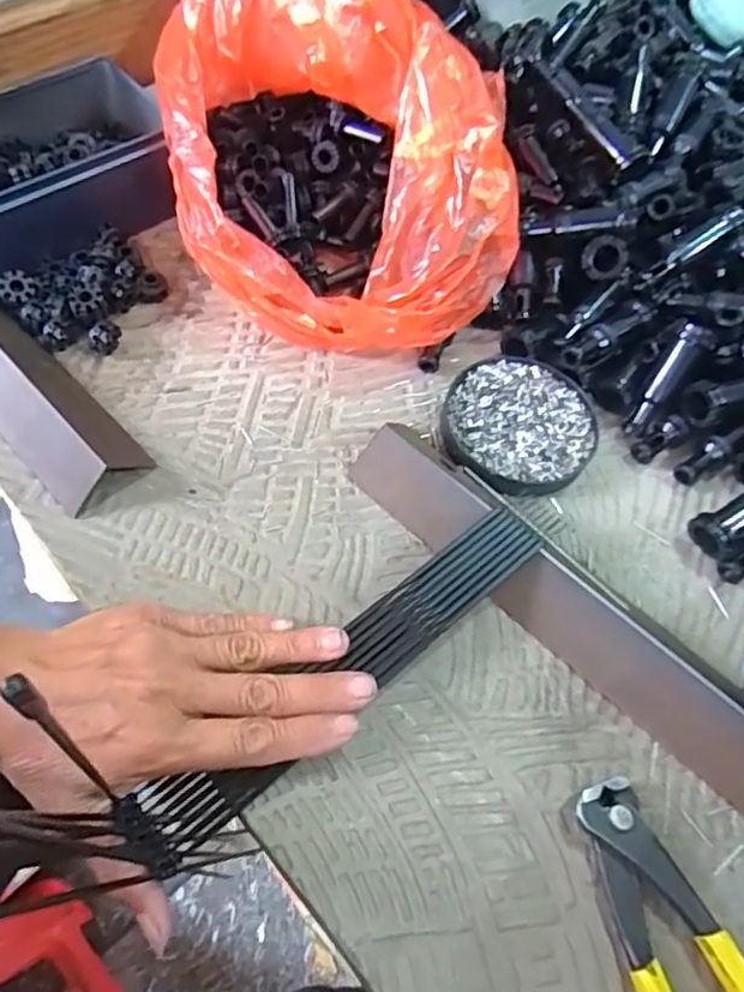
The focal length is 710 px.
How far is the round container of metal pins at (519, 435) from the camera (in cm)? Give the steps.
Edges: (438, 426), (598, 426)
True size: about 8.8 cm
Size in the image = 598 - 438 = 160 px
Depth = focal length * true size / size in the image = 710 * 8.8 / 160 = 39.1 cm
